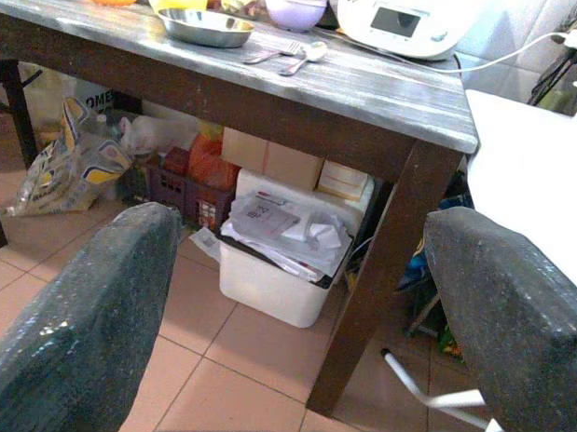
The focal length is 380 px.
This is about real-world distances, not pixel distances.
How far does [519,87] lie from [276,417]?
3.405 ft

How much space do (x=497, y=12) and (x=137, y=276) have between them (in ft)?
3.820

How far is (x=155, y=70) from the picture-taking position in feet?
1.867

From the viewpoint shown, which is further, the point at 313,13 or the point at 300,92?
the point at 313,13

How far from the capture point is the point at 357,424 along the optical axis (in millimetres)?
881

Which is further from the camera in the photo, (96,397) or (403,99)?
(403,99)

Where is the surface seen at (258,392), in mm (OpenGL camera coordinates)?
(-69, -414, -894)

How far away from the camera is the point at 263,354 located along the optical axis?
976 mm

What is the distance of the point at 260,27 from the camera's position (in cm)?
81.1

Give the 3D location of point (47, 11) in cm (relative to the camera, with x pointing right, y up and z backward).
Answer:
(-36.5, 30.9, -56.4)

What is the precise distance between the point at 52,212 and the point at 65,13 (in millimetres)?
833

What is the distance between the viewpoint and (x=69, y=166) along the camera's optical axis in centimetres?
112.5

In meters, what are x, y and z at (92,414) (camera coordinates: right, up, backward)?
(-0.031, -0.032, -0.061)

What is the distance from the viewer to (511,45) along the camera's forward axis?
971 mm

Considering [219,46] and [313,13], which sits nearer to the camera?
[219,46]

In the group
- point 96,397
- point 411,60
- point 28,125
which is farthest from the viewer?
point 28,125

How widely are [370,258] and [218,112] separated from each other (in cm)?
32.6

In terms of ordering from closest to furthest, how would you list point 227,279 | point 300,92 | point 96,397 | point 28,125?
point 96,397, point 300,92, point 227,279, point 28,125

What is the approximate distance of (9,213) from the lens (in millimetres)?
1194

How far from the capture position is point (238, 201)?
41.15 inches

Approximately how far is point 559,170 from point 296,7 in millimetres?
615

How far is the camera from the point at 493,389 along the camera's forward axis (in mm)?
74

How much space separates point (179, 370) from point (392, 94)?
76.7 cm
